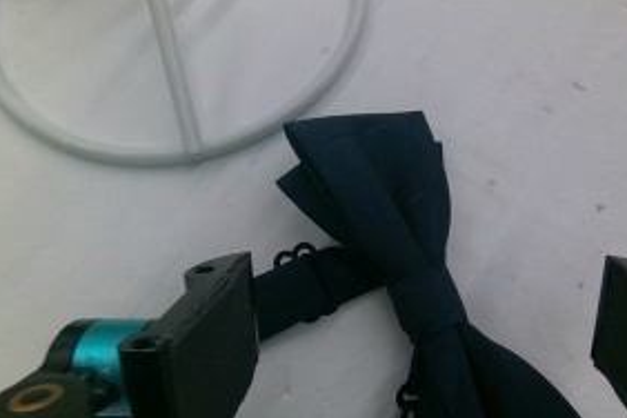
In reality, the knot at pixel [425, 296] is 0.6 inches wide.
